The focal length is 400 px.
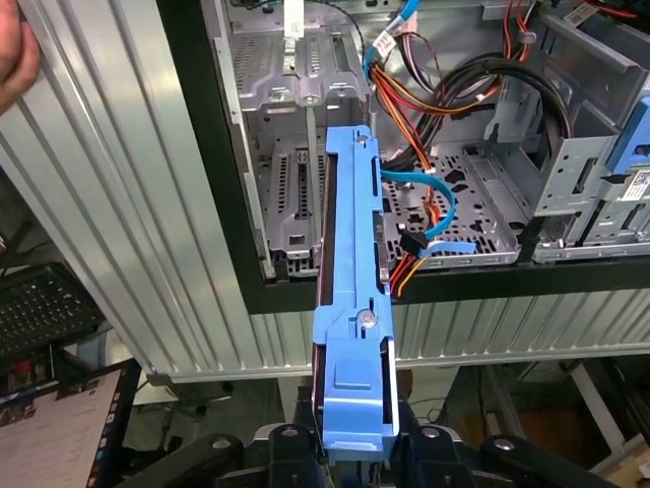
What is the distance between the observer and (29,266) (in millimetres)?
648

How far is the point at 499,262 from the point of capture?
0.307 meters

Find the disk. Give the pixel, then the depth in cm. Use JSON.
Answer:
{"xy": [351, 304], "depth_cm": 13.8}

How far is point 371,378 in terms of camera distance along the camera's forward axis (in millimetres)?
116

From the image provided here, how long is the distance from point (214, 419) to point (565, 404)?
209.0 cm

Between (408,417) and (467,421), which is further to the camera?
(467,421)

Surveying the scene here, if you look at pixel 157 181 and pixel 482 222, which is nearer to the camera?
pixel 482 222

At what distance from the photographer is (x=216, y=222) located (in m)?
0.491

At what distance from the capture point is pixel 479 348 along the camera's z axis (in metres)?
0.705

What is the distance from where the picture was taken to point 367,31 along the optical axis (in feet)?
1.101

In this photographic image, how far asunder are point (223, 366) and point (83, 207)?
0.380m

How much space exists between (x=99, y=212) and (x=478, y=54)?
1.445 ft

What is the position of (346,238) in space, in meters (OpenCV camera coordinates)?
(0.009, -0.004, 0.160)

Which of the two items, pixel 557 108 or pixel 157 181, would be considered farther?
pixel 157 181

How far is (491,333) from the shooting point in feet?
2.214

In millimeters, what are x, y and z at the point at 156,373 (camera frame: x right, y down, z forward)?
(-307, 226, 727)

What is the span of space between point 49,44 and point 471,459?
433mm

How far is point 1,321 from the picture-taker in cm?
70.7
